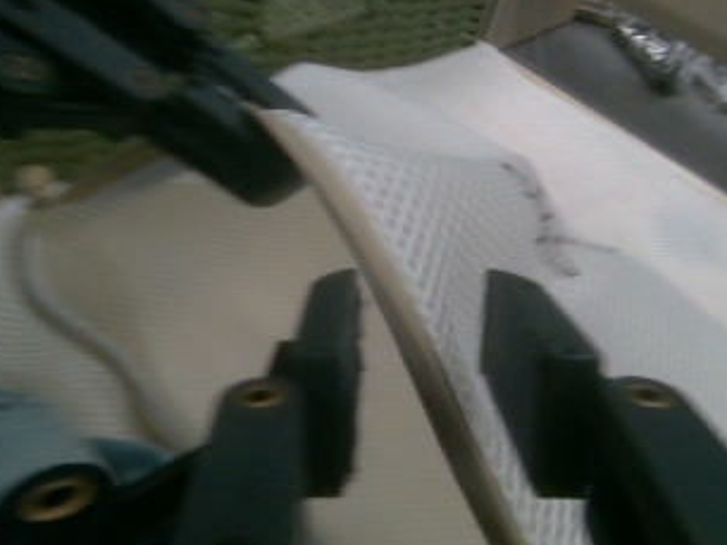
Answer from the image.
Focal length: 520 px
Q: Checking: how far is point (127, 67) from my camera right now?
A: About 11.6 centimeters
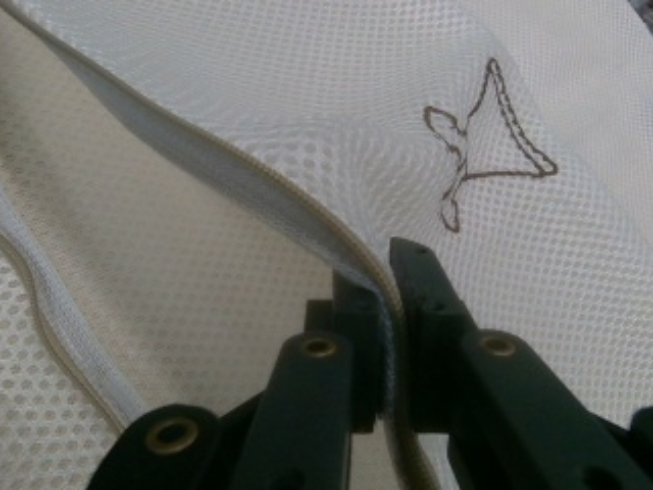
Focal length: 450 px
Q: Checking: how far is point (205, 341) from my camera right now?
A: About 14.0 centimeters
